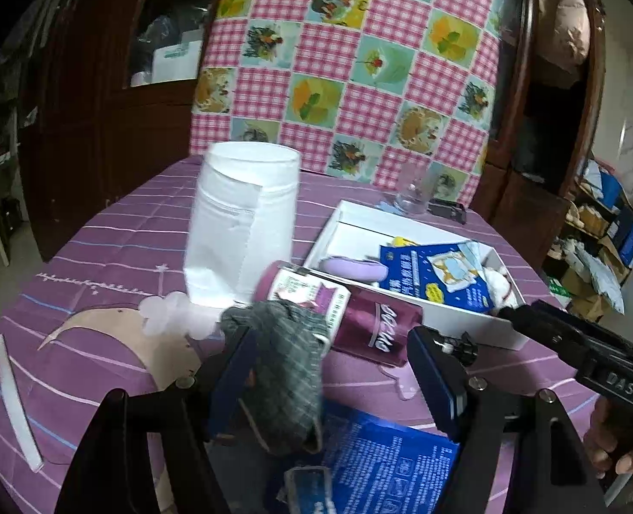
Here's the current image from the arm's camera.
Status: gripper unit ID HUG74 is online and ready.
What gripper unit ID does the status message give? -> The gripper unit ID is HUG74.
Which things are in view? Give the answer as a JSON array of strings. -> ["white paper roll", "white shallow box", "purple container", "grey checked cloth", "blue packet", "drinking glass", "purple tablecloth", "pink checked cloth", "black gripper"]
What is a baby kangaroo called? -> A joey
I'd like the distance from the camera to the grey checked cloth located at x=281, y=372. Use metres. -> 0.140
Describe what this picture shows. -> A black gripper reaches over a cluttered table where a checked cloth, a purple container, a white roll and a shallow box of small items are laid out.
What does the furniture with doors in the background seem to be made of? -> It seems to be made of dark wood.
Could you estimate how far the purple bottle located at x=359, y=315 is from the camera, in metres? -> 0.190
